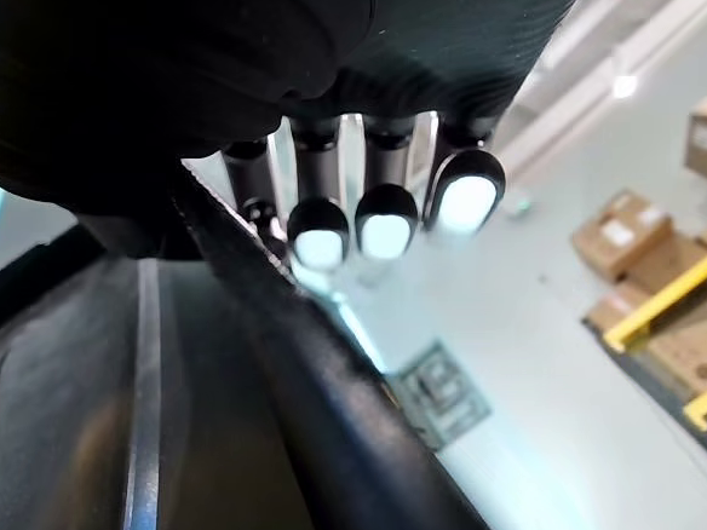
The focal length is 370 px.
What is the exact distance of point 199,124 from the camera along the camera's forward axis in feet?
0.218

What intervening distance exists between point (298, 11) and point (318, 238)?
0.068m

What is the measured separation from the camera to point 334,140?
12.3 cm

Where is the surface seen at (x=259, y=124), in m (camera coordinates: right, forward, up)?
(-0.019, 0.074, 0.028)

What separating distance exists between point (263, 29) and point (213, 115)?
0.018 meters

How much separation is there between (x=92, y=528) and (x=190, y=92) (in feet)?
0.464

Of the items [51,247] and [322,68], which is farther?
[51,247]

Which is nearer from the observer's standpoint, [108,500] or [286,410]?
[286,410]

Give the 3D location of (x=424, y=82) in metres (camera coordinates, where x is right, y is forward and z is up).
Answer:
(0.015, 0.083, 0.039)

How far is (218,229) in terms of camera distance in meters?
0.085

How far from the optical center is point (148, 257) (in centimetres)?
9.2

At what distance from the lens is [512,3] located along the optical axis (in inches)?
2.74

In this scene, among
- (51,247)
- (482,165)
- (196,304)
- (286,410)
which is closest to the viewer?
(286,410)

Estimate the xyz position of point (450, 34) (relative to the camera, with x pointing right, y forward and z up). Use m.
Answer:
(0.018, 0.070, 0.042)

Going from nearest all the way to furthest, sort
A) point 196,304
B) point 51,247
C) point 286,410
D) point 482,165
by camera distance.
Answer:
point 286,410
point 196,304
point 482,165
point 51,247

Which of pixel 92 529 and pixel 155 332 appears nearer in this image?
pixel 155 332

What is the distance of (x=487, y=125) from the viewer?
0.346 feet

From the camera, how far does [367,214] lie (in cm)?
12.3

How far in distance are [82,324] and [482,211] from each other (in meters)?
0.216

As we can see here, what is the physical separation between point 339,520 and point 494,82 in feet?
0.300

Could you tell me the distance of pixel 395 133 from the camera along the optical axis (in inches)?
4.57

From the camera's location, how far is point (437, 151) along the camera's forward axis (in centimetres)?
12.1
